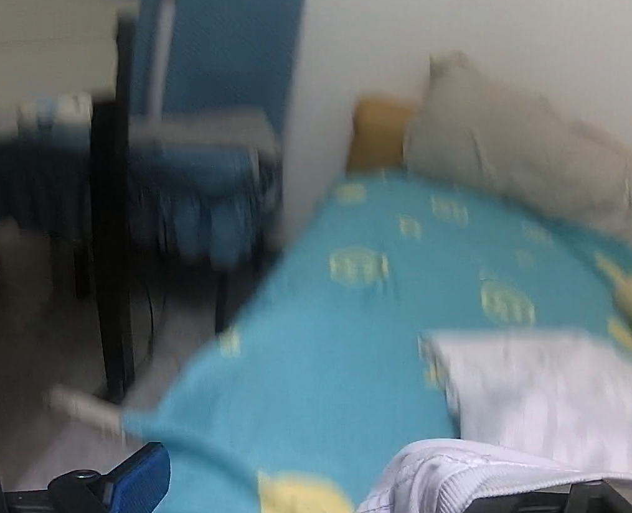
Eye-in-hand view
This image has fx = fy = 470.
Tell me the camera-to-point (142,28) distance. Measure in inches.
46.2
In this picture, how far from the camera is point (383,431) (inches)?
12.4
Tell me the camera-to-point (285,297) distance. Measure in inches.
19.5
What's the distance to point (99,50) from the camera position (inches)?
21.4
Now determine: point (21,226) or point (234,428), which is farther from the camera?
point (21,226)
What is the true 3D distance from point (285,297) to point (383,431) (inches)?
8.4
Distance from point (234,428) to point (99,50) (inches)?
21.0
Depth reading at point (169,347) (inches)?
39.1
